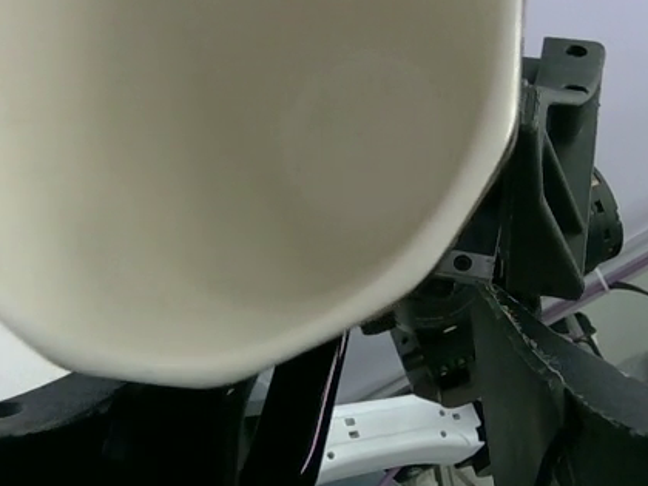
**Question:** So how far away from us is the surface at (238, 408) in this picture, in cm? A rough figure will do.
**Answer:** 11 centimeters

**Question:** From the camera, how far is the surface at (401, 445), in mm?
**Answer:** 482 millimeters

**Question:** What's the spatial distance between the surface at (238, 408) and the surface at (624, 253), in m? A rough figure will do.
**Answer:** 0.71 meters

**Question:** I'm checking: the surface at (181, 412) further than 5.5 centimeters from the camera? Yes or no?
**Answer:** Yes

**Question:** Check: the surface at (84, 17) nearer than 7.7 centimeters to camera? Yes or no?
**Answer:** No

